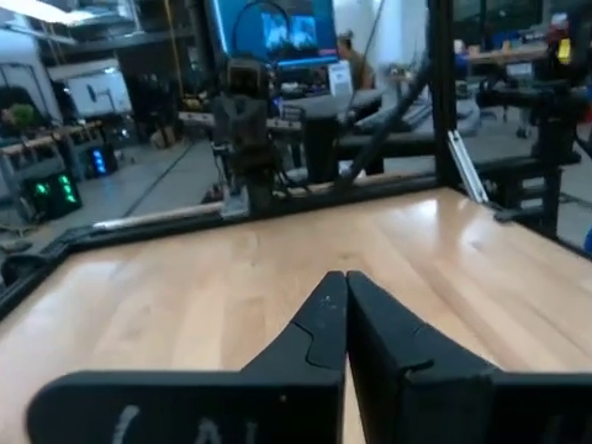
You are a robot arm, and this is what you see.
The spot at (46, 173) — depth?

Roughly 14.7 ft from the viewpoint.

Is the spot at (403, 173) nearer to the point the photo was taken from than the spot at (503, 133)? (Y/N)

Y.

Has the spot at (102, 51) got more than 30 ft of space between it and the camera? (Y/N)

N.

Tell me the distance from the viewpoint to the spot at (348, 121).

Around 3.5 ft.

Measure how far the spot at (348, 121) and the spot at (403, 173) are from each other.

Looks like 1.0 ft.

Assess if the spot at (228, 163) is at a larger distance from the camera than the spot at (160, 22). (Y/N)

N.

